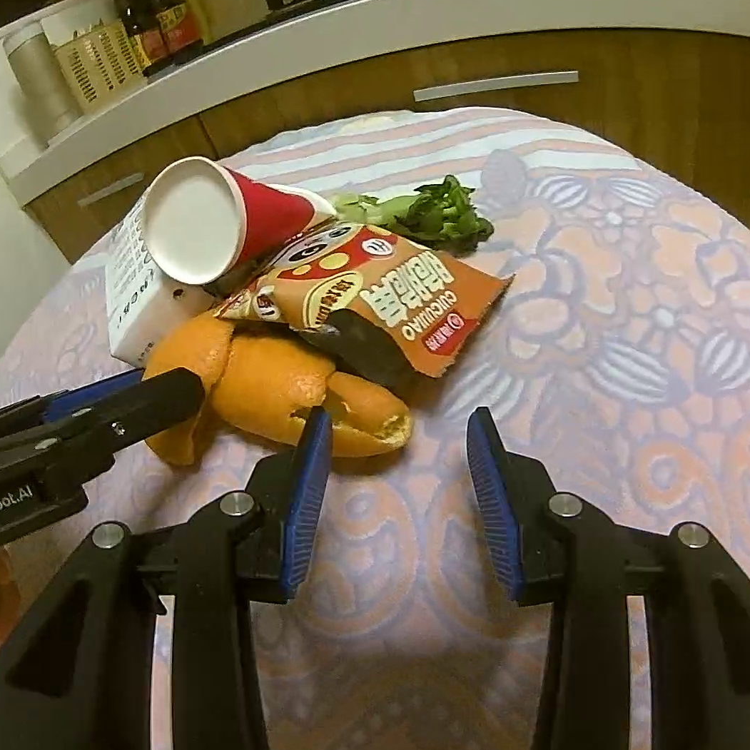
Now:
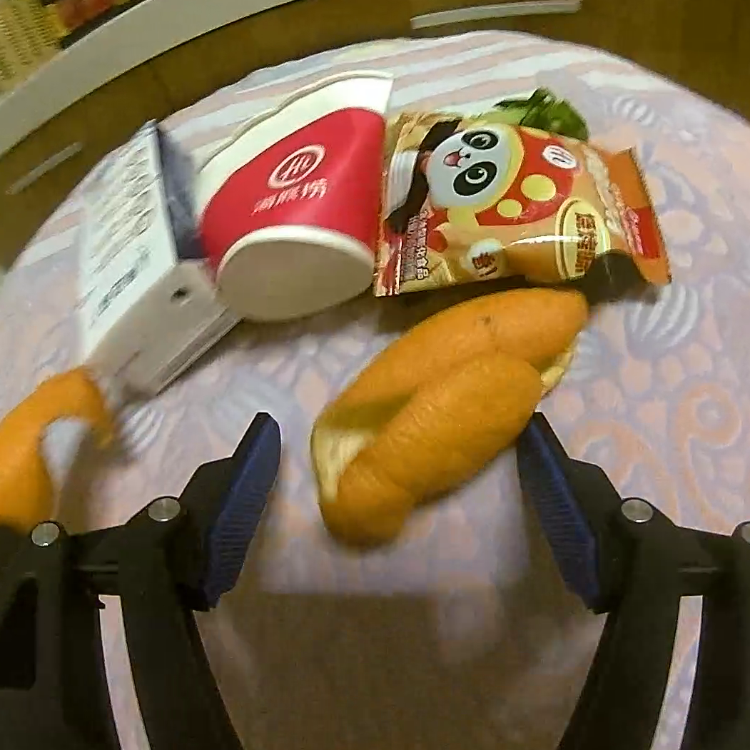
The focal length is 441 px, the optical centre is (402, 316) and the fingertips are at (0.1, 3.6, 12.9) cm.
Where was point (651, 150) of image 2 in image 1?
[553, 234]
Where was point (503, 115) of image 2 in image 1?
[395, 205]
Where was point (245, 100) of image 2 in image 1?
[256, 164]
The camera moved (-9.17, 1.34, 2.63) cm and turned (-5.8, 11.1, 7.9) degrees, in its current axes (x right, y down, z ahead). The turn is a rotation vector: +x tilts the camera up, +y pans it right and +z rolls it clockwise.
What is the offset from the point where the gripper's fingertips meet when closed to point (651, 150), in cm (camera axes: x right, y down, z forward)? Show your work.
In image 1: (553, 234)
Lens distortion: too large to triangulate
Depth by eye ≈ 17.3 cm
Right of the camera ≈ 11.7 cm
Down from the camera ≈ -7.8 cm
Offset = (right, down, depth) - fingertips = (11.7, -7.8, 17.3) - (0.1, 3.6, 12.9) = (11.6, -11.4, 4.4) cm
Would closing now pinch that exact spot? no
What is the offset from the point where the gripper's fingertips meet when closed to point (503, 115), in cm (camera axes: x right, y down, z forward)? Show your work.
In image 1: (395, 205)
Lens distortion: large, but it mostly cancels out here
With the camera's turn undone = (395, 205) rotated by (5.8, -11.1, -7.9) degrees = (287, 161)
Shift in x = 287 - 503 = -216 px
Pixels from centre = 287 - 402 = -115 px
Depth = (focal length × move right - pixels from centre × move ahead) / shift = (441 × (-9.17) - (-115) × 2.63) / (-216) = (-4043.97 - (-302.45)) / (-216) = -3741.52 / (-216) = 17.3 cm
Right of the camera ≈ 4.4 cm
Down from the camera ≈ -8.7 cm
Offset = (right, down, depth) - fingertips = (4.4, -8.7, 17.3) - (0.1, 3.6, 12.9) = (4.3, -12.3, 4.4) cm
Would closing now pinch that exact spot? no
